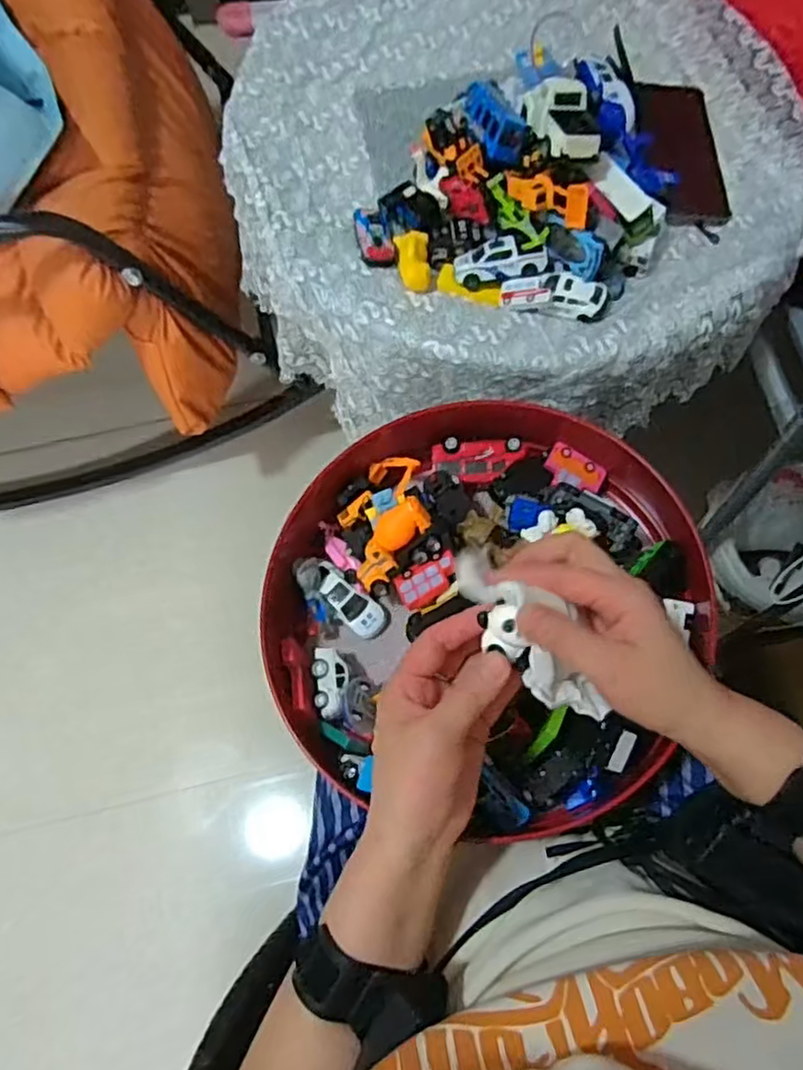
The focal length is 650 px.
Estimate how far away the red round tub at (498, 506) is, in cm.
48.7
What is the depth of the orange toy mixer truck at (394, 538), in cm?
49.5
